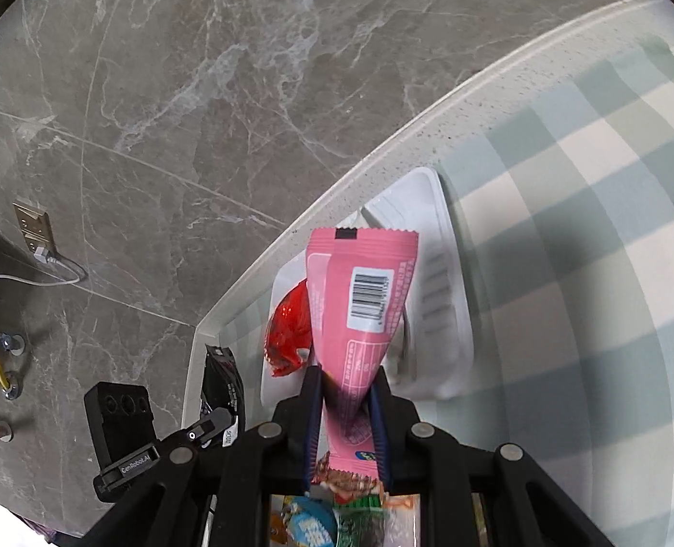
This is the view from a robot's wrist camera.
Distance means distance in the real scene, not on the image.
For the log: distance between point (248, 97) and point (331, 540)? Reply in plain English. About 0.37 m.
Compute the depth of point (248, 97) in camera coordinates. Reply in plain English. Its depth is about 0.22 m.
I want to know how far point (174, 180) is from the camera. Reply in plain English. Around 0.29 m.
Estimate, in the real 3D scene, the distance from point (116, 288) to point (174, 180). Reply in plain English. The distance is about 0.39 m.
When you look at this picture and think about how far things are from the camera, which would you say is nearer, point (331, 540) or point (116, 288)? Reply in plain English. Point (331, 540) sits closer.
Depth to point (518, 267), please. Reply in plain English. Point (518, 267) sits about 0.17 m away.
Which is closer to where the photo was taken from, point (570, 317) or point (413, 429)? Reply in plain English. Pretty sure it's point (413, 429).
